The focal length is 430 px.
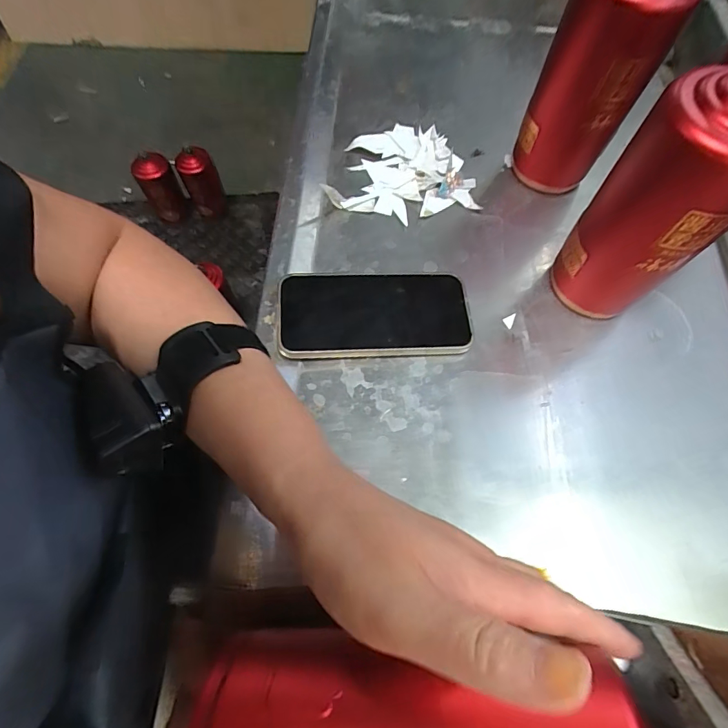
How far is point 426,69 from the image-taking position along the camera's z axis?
505mm

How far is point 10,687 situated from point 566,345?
0.389m

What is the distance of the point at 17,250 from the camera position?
208 mm

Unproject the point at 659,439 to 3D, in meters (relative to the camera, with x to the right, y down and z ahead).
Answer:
(0.233, 0.059, 0.341)

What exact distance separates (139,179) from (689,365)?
3.363 ft

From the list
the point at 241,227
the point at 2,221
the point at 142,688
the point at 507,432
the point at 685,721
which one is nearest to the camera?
the point at 685,721

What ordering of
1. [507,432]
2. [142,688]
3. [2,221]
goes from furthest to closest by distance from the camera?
[507,432] → [142,688] → [2,221]

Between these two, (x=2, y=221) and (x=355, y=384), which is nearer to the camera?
(x=2, y=221)

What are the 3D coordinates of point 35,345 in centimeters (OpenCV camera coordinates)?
(-16.3, -0.9, 21.5)

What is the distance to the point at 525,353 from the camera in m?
0.361

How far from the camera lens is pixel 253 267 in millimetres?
1033

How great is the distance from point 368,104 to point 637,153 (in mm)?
291

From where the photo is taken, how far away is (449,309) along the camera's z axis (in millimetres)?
358

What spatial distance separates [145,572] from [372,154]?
15.88 inches

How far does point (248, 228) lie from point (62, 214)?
2.942 ft

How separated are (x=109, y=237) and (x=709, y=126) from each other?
0.357m

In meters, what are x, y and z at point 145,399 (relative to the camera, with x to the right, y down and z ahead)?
(-0.116, 0.019, 0.230)

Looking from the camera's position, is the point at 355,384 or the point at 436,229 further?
the point at 436,229

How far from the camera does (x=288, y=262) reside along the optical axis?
1.237 feet

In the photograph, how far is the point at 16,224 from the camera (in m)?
0.206

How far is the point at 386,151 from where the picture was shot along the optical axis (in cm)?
44.2

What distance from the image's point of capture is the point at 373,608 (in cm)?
14.9
